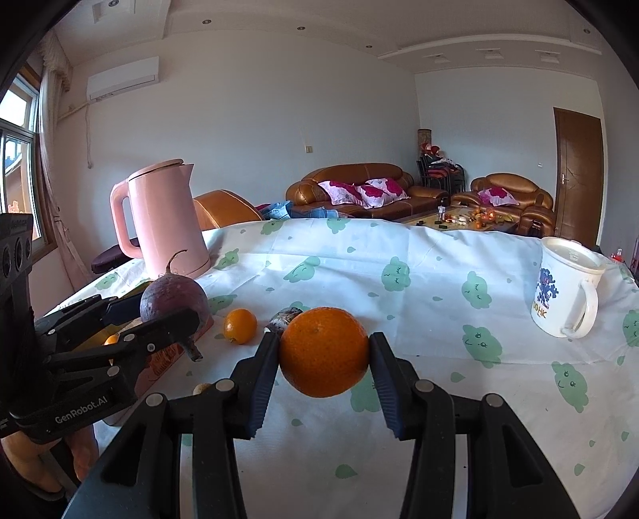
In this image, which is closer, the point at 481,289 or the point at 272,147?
the point at 481,289

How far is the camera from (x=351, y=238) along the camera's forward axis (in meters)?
0.402

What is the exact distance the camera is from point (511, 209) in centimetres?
232.6

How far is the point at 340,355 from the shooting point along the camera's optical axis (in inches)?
4.06

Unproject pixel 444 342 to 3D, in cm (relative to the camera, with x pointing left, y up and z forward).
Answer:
(-12.3, -6.8, 21.9)

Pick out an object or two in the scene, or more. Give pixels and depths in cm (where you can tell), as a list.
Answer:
- dark brown fruit (286,317)
- white cloth (439,288): 31.3 cm

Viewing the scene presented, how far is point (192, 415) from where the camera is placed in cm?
6.3

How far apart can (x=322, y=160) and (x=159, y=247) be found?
292.8cm

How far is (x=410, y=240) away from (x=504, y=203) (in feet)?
10.319

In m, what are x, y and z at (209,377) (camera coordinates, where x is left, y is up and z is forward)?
(0.110, -0.100, 0.205)

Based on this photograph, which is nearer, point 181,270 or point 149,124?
point 181,270

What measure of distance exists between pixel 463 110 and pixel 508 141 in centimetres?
95.6

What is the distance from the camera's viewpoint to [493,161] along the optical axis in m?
2.936

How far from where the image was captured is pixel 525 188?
93.84 inches

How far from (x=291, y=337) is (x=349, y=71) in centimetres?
394.1

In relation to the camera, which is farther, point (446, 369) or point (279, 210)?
point (279, 210)

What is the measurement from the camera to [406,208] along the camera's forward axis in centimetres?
259.1

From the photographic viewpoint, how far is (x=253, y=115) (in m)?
2.228
